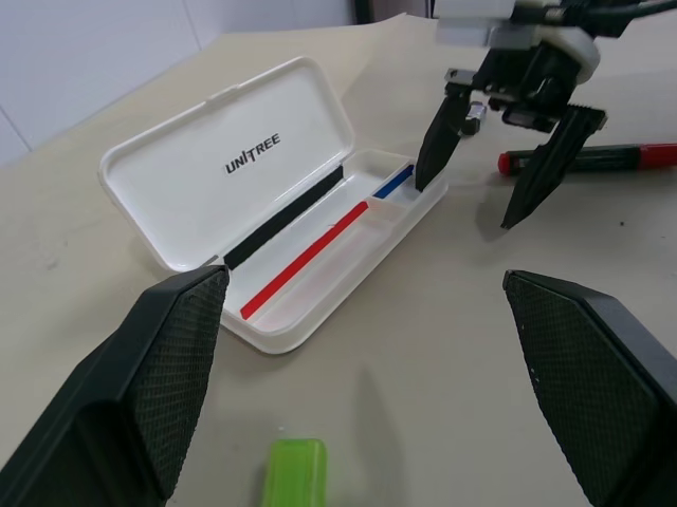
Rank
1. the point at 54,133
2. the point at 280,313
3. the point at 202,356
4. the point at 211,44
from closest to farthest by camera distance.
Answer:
the point at 202,356
the point at 280,313
the point at 54,133
the point at 211,44

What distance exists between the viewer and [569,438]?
0.075 m

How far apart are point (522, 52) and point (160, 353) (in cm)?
24.6

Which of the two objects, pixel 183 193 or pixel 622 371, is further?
pixel 183 193

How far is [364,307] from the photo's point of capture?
0.781 ft

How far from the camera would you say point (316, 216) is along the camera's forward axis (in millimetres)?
316

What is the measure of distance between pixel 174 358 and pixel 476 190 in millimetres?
276

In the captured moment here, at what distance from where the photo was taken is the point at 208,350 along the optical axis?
89 millimetres

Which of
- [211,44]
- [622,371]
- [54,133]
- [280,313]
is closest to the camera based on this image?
[622,371]

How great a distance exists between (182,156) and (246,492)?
0.603ft

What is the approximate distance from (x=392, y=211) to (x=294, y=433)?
161 mm

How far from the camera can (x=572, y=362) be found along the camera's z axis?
0.247 feet

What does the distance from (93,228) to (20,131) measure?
0.270m

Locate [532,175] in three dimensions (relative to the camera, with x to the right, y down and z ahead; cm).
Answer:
(11.2, -4.5, 23.8)

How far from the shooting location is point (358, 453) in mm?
176

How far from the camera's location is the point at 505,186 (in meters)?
0.303

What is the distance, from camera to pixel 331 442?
181 mm

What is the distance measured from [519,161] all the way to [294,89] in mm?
169

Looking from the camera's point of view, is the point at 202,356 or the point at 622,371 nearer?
the point at 622,371

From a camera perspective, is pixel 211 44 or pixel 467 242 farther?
pixel 211 44

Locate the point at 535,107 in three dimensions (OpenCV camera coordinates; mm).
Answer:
(114, -85, 239)

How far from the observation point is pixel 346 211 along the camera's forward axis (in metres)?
0.313

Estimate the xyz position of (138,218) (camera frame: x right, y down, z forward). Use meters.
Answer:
(-0.114, -0.021, 0.238)
